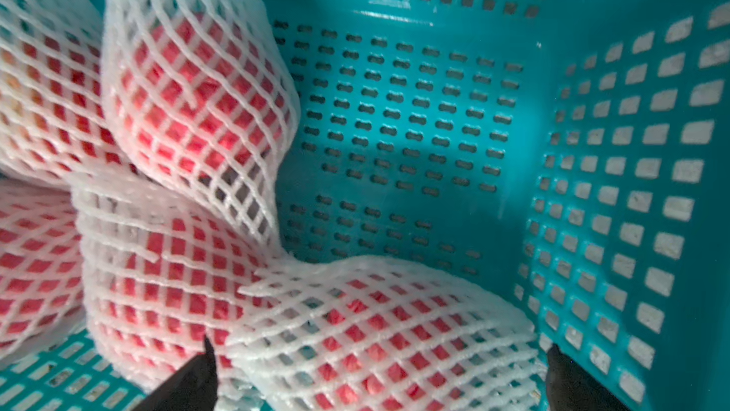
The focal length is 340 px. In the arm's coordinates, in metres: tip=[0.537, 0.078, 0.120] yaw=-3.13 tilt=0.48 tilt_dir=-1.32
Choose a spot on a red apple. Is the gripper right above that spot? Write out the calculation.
Red apple: pixel (374, 322)
Where the gripper would land: (395, 330)
Offset right in the picture ~ -0.008 m
Offset up in the picture ~ 0.002 m
Picture right, in the arm's axes = (cos(yaw), sin(yaw)) = (cos(-3.13), sin(-3.13)) = (-1.000, -0.012)
Picture up, in the arm's axes = (-sin(yaw), cos(yaw)) = (0.012, -1.000)
Move = offset right * picture right + offset up * picture up = -0.008 * (-1.000, -0.012) + 0.002 * (0.012, -1.000) = (0.008, -0.002) m
New position = tip + move = (0.537, 0.078) + (0.008, -0.002) = (0.545, 0.076) m
Length of the move = sqrt(0.008**2 + (-0.002)**2) = 0.008 m
Lined up (within 0.02 m)? 0.008 < 0.02, so yes
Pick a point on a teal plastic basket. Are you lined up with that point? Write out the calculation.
Teal plastic basket: pixel (645, 46)
Where the gripper would land: (395, 330)
Offset right in the picture ~ 0.091 m
Offset up in the picture ~ 0.098 m
Picture right, in the arm's axes = (cos(yaw), sin(yaw)) = (cos(-3.13), sin(-3.13)) = (-1.000, -0.012)
Picture up, in the arm's axes = (-sin(yaw), cos(yaw)) = (0.012, -1.000)
Move = offset right * picture right + offset up * picture up = 0.091 * (-1.000, -0.012) + 0.098 * (0.012, -1.000) = (-0.090, -0.099) m
New position = tip + move = (0.537, 0.078) + (-0.090, -0.099) = (0.447, -0.021) m
Length of the move = sqrt((-0.090)**2 + (-0.099)**2) = 0.134 m
Lined up (within 0.02 m)? 0.134 >= 0.02, so no
